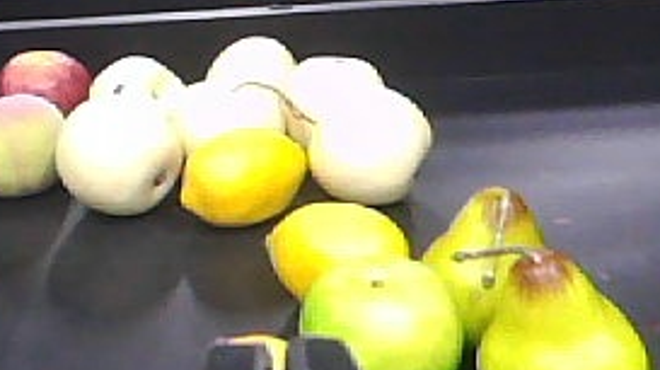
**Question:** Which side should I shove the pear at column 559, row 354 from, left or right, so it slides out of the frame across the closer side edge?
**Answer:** left

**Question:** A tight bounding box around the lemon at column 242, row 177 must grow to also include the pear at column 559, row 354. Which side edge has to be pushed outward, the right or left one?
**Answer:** right

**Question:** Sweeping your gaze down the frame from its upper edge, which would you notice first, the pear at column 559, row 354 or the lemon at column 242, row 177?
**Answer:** the lemon

